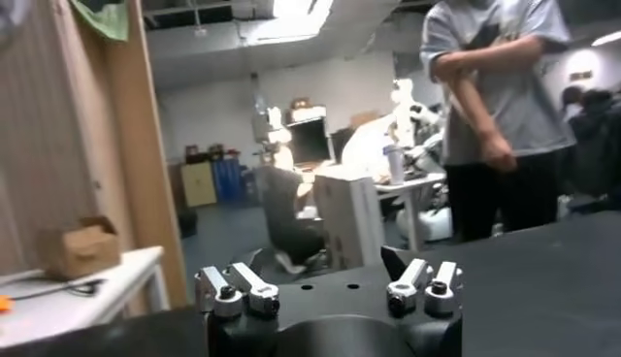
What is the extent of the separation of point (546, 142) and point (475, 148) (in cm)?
22.9

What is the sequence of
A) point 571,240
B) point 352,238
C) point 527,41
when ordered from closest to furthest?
1. point 571,240
2. point 527,41
3. point 352,238

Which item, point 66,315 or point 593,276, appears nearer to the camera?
point 593,276

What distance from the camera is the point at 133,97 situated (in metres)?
2.152

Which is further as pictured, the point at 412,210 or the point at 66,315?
the point at 412,210

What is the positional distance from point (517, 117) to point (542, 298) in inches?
35.76

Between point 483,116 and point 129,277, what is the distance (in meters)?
1.258

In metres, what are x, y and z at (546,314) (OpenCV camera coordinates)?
(0.310, 0.178, 0.416)

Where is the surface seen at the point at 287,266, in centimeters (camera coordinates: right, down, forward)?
(-22.1, 79.1, 291.8)

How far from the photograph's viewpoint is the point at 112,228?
103.7 cm

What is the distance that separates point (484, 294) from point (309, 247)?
2.440 m

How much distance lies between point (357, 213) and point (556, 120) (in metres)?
0.828

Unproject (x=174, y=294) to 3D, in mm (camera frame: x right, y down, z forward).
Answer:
(-958, 797, 2207)

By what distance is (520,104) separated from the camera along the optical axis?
1156 mm

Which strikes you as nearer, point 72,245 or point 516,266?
point 516,266

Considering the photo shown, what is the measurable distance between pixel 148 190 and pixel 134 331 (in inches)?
72.26

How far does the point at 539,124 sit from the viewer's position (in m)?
1.142

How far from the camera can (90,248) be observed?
96.8cm

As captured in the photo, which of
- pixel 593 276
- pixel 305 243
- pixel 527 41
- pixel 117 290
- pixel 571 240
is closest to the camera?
pixel 593 276

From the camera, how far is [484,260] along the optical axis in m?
0.604

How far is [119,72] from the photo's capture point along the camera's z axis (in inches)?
84.28

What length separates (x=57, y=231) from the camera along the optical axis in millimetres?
971

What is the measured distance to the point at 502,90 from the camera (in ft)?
3.837
